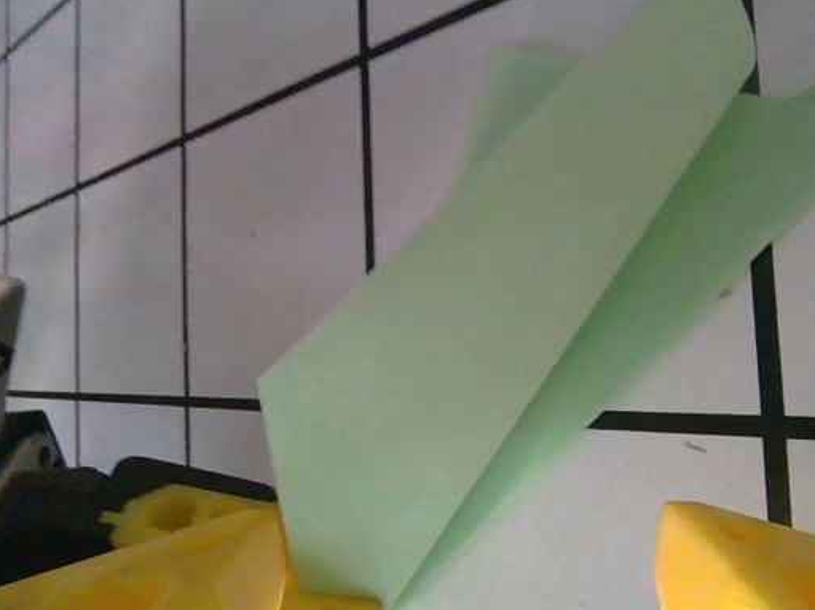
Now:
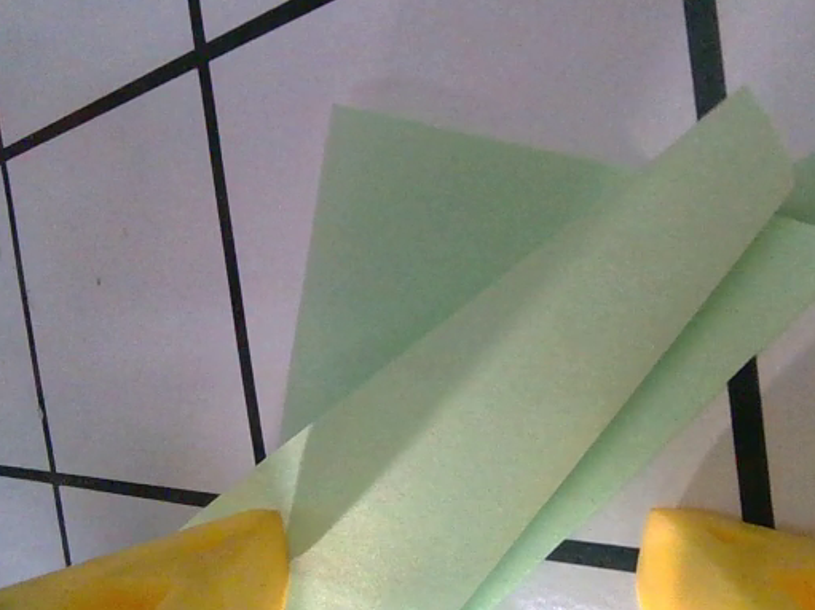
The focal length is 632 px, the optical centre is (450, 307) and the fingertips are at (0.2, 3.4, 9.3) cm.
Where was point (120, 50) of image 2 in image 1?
[295, 55]
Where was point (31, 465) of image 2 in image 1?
[167, 392]
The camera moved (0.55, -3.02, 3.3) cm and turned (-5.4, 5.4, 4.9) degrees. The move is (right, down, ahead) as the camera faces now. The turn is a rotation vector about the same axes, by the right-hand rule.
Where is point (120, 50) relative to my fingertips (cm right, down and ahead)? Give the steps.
In image 1: (295, 55)
Lens distortion: small
With the camera's turn undone = (295, 55) rotated by (5.4, -5.4, -4.9) degrees = (196, -8)
Disparity in x = 196 − 120 = 76 px
Pixels from centre = 196 − 450 = -254 px
Depth = (focal length × move right − pixels from centre × move ahead) ÷ disparity = (632 × 0.55 − (-254) × 3.3) ÷ 76 = (347.6 − (-838.2)) ÷ 76 = 1185.8 ÷ 76 = 15.6 cm
Right of the camera ≈ -8.2 cm
Down from the camera ≈ -6.5 cm
From the fingertips = (right, down, depth) − fingertips = (-8.2, -6.5, 15.6) − (0.2, 3.4, 9.3) = (-8.4, -9.9, 6.3) cm
Would the fingertips close on that exact spot? no
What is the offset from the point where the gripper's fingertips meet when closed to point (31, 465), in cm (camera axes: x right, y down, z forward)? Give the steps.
In image 1: (167, 392)
Lens distortion: small
With the camera's turn undone = (167, 392) rotated by (5.4, -5.4, -4.9) degrees = (102, 362)
Disparity in y = 362 − 465 = -103 px
Pixels from centre = 362 − 307 = 55 px
Depth = (focal length × move down − pixels from centre × move ahead) ÷ disparity = (632 × (-3.02) − 55 × 3.3) ÷ (-103) = (-1908.64 − 181.5) ÷ (-103) = -2090.14 ÷ (-103) = 20.3 cm
Right of the camera ≈ -13.7 cm
Down from the camera ≈ 5.2 cm
From the fingertips = (right, down, depth) − fingertips = (-13.7, 5.2, 20.3) − (0.2, 3.4, 9.3) = (-13.9, 1.8, 11.0) cm
Would the fingertips close on that exact spot? no
